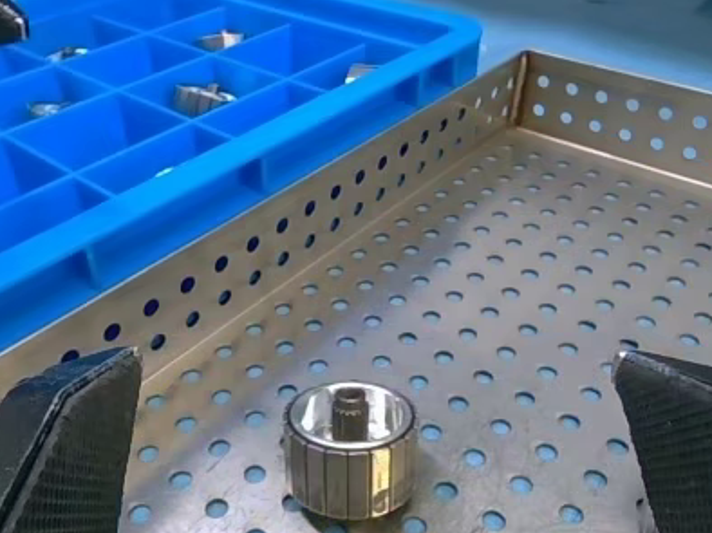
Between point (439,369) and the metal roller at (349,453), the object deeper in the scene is point (439,369).
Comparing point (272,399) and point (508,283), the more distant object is point (508,283).
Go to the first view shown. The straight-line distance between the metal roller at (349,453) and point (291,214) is 0.105 meters.
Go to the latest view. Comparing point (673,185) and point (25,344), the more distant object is point (673,185).
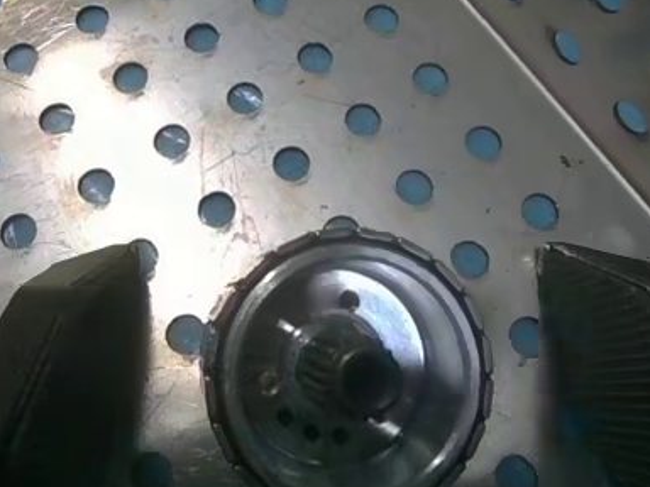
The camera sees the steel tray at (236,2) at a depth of 0.122 meters.
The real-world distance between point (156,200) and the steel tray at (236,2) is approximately 0.042 meters.
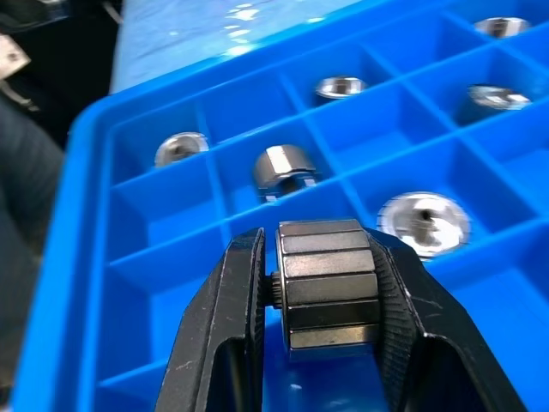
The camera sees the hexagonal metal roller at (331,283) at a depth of 0.079 meters.
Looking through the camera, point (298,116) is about 0.166 meters away.
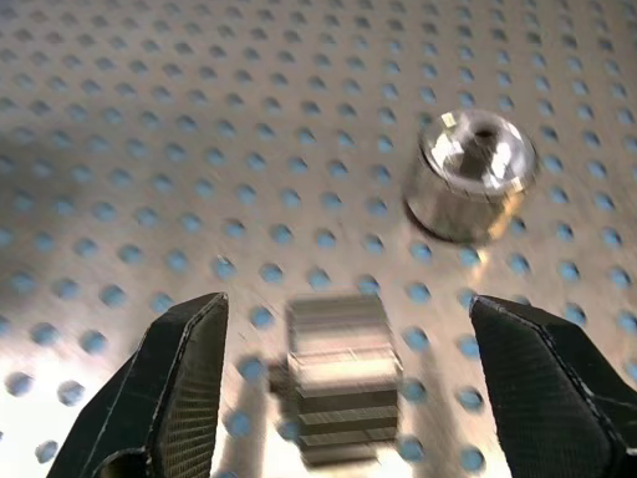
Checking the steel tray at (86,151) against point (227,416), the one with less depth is point (227,416).
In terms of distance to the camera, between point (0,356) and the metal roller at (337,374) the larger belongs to point (0,356).
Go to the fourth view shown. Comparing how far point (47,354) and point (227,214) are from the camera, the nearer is point (47,354).
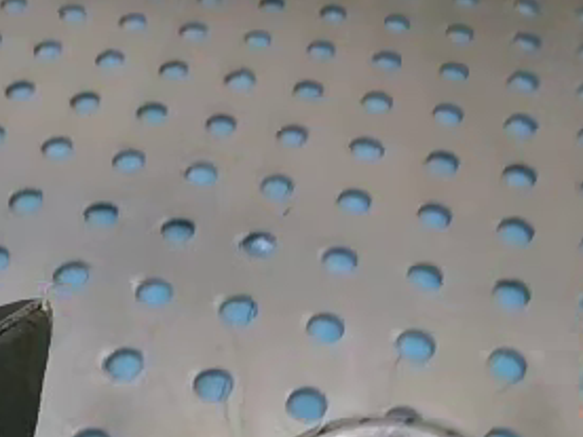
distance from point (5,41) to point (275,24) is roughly 0.064 meters
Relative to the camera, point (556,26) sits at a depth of 0.203 meters.
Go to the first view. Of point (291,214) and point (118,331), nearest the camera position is point (118,331).
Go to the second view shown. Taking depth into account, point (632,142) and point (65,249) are 0.100 meters apart.
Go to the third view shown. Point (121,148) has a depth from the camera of 0.192 meters.
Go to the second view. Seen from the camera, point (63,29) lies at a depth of 0.119 meters.
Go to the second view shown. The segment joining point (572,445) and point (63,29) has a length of 0.112 meters.
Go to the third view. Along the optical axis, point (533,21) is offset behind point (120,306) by 0.061 meters.
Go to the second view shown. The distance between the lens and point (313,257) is 0.097 meters.
